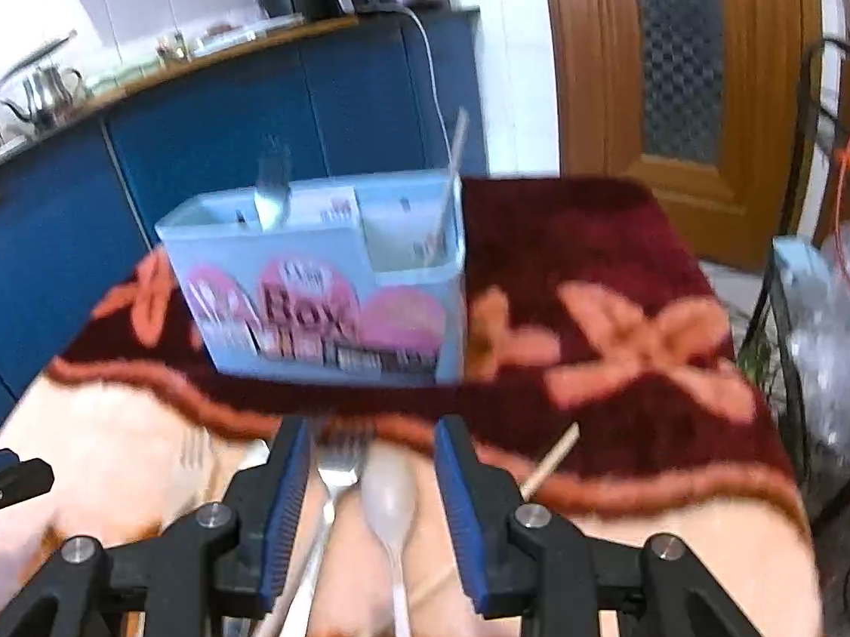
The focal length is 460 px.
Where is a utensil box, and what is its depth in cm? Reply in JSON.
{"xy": [336, 294], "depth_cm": 26.1}
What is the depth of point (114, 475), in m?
0.26
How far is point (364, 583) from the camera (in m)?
0.19
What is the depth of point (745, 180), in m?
0.99
